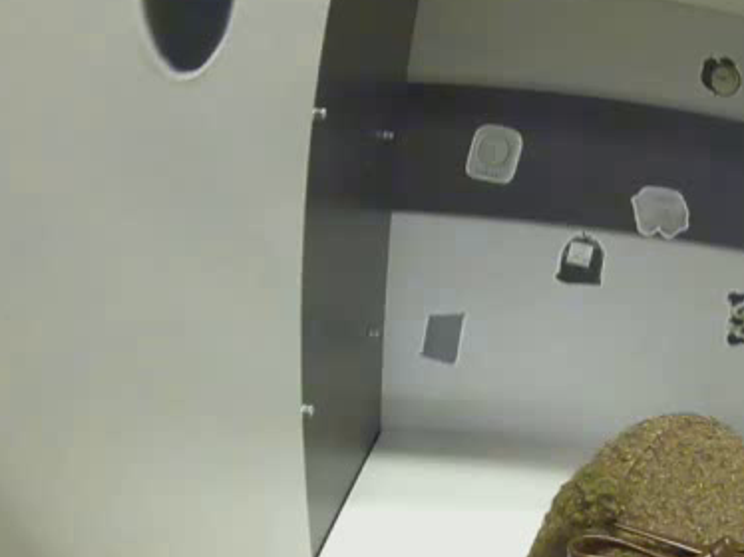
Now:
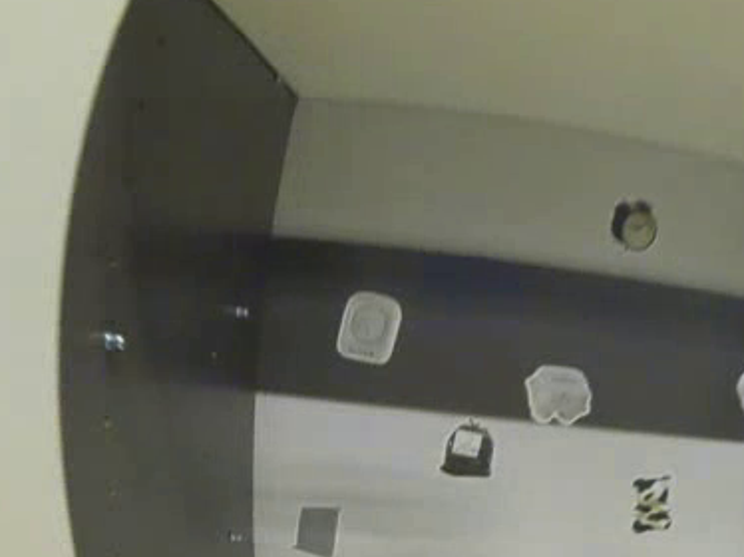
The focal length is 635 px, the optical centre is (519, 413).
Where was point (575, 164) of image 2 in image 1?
[669, 28]
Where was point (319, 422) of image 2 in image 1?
[448, 233]
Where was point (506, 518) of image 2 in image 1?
[613, 325]
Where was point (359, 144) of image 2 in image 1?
[480, 10]
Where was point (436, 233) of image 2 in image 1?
[551, 76]
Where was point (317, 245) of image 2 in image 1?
[446, 88]
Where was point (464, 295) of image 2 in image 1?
[576, 128]
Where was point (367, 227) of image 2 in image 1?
[489, 74]
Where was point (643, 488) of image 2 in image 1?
[736, 302]
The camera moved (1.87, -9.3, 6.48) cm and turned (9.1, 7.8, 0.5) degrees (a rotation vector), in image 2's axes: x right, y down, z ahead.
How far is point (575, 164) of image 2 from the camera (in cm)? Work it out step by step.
In image 1: (669, 28)
Lens distortion: too large to triangulate
Estimated depth: about 43.7 cm
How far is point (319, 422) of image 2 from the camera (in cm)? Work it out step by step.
In image 1: (448, 233)
Lens distortion: too large to triangulate
Estimated depth: about 45.6 cm
